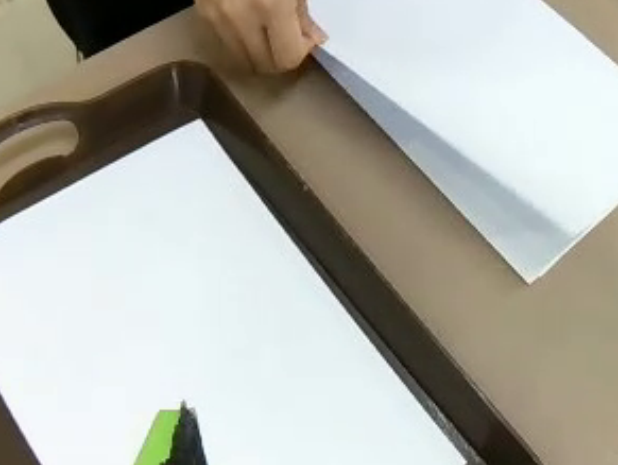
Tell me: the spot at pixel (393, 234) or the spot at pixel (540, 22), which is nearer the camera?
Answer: spot at pixel (393, 234)
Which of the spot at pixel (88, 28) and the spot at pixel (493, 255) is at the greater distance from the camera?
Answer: spot at pixel (88, 28)
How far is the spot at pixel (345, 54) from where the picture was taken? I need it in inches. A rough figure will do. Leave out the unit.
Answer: 23
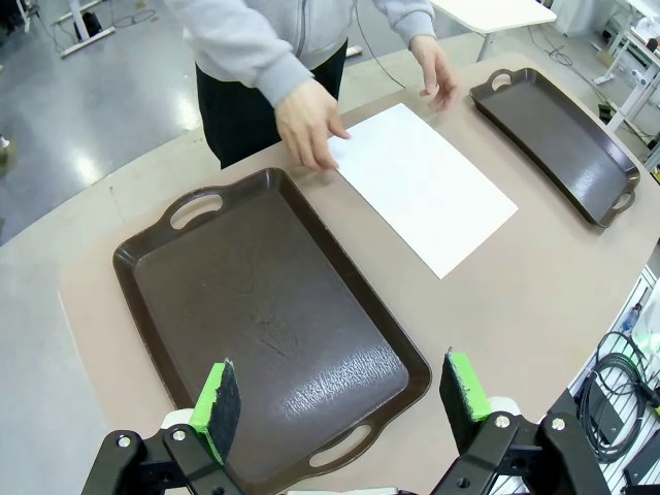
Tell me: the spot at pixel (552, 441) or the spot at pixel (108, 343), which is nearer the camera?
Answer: spot at pixel (552, 441)
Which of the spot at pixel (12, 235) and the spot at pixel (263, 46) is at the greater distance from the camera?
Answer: spot at pixel (12, 235)
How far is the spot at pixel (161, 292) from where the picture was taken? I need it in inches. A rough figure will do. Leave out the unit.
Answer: 19
